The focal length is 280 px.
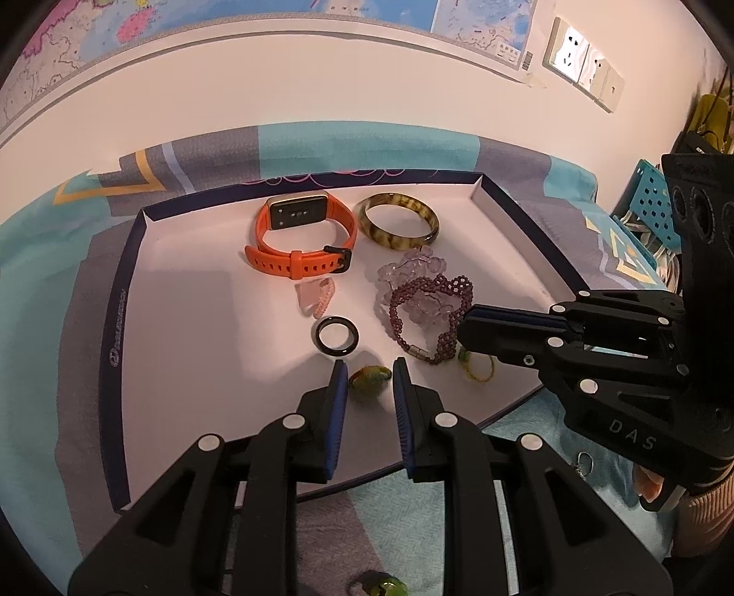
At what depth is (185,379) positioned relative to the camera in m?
0.11

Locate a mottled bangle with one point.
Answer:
(398, 221)

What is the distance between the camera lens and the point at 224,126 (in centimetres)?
20.1

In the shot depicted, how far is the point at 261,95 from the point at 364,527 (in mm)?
313

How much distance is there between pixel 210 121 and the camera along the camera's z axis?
192 mm

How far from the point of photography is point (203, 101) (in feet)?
0.57

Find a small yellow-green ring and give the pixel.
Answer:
(477,365)

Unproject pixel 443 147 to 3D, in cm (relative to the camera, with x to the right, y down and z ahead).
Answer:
(8.4, -16.7, 28.0)

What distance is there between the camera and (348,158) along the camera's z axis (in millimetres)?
254

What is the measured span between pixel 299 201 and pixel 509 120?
0.31 m

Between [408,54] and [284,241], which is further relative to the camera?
[408,54]

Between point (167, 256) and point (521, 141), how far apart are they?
445 mm

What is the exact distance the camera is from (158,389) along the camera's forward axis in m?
0.11

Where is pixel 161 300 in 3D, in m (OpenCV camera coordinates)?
(-0.125, 0.003, 0.136)

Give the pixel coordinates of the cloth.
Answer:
[41, 294]

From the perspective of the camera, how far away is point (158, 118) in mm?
163

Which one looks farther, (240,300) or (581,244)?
(581,244)

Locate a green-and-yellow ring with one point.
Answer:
(368, 377)

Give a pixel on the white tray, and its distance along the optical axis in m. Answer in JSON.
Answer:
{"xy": [193, 367], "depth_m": 0.119}

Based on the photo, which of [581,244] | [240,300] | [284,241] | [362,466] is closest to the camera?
[362,466]

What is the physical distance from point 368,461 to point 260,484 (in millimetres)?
69

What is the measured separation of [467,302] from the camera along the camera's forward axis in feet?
0.54

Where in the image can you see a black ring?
(337, 338)
